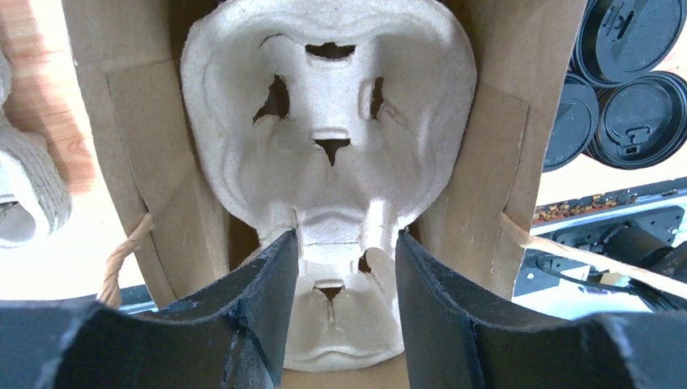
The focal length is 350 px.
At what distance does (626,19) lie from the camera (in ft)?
0.85

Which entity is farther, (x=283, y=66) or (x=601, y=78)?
(x=601, y=78)

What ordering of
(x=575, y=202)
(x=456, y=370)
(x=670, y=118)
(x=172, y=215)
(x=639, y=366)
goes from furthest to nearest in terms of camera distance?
(x=575, y=202) > (x=670, y=118) > (x=172, y=215) > (x=456, y=370) > (x=639, y=366)

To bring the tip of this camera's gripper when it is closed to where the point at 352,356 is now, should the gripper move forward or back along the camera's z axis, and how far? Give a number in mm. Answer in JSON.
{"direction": "forward", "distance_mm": 62}

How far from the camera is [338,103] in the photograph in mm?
155

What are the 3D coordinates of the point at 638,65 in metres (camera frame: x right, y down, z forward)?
(0.230, -0.105, 0.275)

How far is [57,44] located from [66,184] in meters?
0.12

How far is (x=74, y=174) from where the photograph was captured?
339mm

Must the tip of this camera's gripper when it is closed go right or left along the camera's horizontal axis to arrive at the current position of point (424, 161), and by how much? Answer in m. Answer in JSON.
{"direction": "right", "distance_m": 0.032}

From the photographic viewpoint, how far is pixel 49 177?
0.937 feet

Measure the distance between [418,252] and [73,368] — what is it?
97 mm

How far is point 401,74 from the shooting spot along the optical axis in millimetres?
138

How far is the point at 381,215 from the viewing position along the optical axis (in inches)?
6.31

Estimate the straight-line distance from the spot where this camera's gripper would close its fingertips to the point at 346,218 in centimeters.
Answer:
1.3

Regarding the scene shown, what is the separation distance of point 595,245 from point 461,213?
46.7 cm

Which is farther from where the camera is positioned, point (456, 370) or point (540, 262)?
point (540, 262)

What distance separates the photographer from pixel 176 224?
0.411 feet

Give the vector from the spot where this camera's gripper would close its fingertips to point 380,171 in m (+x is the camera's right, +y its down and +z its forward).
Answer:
(0.015, -0.029, 0.011)

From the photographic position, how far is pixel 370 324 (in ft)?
0.71

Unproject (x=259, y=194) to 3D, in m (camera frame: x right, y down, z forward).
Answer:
(-0.040, -0.001, 0.156)

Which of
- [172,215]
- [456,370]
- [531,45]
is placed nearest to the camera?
[456,370]

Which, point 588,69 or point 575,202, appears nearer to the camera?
point 588,69

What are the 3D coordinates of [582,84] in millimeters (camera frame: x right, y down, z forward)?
(184, -89, 273)

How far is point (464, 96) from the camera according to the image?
0.417 ft

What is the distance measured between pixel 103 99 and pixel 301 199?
0.281 feet

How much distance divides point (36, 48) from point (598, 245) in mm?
675

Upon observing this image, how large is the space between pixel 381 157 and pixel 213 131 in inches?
2.86
